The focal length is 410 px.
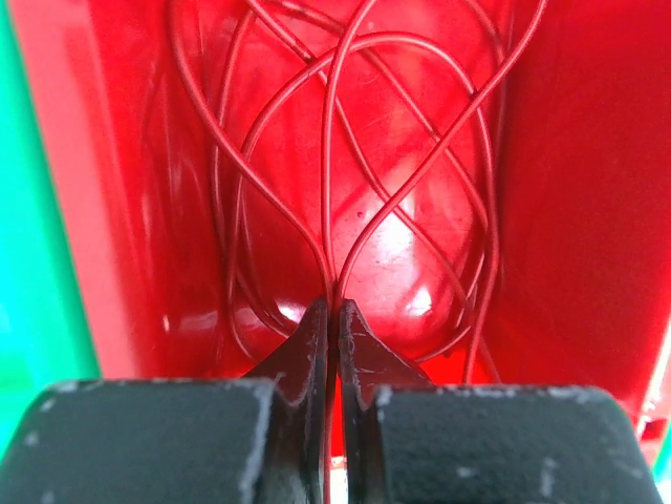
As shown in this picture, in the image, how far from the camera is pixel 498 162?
14.2 centimetres

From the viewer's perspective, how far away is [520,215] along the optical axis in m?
0.132

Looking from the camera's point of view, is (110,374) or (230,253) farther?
(230,253)

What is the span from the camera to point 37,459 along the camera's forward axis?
3.1cm

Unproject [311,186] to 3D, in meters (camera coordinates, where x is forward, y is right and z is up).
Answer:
(0.137, -0.009, 0.023)

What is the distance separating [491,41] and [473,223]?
0.059 meters

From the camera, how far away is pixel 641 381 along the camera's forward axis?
0.300ft

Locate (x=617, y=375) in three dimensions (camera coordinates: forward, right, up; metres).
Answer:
(0.097, 0.067, -0.029)

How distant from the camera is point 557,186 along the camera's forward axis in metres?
0.114

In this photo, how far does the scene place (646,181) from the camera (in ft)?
0.285

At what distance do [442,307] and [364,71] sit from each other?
9.0 cm

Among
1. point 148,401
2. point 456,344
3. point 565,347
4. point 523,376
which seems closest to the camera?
point 148,401

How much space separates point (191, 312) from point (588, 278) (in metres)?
0.106

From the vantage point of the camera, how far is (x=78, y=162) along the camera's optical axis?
0.211 ft

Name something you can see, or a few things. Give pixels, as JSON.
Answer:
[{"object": "looped red cables", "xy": [336, 158]}]

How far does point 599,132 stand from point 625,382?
6.0 cm

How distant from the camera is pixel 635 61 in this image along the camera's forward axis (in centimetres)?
8.8

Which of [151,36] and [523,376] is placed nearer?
[151,36]
